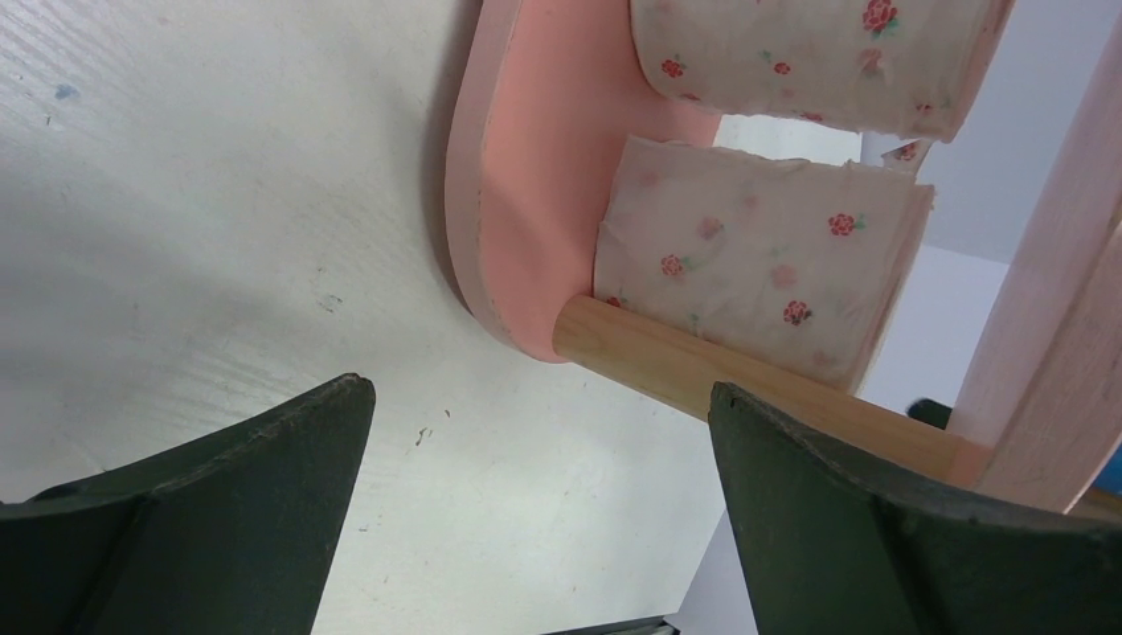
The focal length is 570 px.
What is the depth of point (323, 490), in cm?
12.0
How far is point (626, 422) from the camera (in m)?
0.430
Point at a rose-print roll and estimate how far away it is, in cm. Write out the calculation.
Pixel: (855, 65)
Opposite edges: (643, 70), (985, 70)
Span in pixels = 985 − 643 = 342 px
Real span ≈ 11.6 cm
Depth = focal length × real span / span in pixels = 570 × 11.6 / 342 = 19.3 cm
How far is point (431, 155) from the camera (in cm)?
20.1
